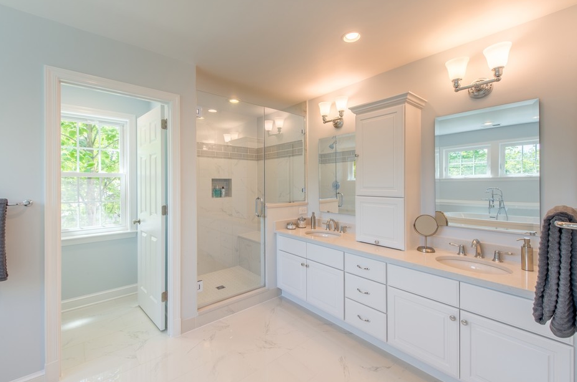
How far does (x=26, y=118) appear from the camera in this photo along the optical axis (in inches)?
65.6

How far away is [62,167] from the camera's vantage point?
282 cm

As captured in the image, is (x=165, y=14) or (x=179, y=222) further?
(x=179, y=222)

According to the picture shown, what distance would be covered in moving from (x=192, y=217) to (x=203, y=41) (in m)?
1.47

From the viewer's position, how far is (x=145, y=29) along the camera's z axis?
6.05 feet

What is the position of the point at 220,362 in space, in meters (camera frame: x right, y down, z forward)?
(-0.53, 1.34, 1.94)

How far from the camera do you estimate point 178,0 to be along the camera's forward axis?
1.55 meters

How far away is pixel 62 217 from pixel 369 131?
134 inches

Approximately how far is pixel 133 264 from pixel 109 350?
121cm

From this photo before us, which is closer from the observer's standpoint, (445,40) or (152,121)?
(445,40)

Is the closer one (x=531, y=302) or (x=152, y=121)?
(x=531, y=302)

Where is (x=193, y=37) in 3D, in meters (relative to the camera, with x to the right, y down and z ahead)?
(-0.72, -1.16, 1.94)

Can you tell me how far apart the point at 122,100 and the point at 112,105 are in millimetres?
133

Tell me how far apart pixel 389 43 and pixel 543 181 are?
1.44 meters

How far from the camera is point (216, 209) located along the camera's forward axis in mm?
3063

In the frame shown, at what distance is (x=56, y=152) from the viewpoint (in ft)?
5.74

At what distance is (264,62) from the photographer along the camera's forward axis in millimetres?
2334

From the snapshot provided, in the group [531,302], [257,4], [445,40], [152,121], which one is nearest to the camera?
[531,302]

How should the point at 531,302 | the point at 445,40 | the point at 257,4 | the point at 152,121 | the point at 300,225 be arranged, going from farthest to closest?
the point at 300,225
the point at 152,121
the point at 445,40
the point at 257,4
the point at 531,302

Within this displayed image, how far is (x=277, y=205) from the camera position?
3.12m

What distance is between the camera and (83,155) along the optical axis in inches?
114

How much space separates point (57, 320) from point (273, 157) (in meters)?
2.51

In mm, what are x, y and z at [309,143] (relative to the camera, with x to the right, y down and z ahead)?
(279, -611, 3323)
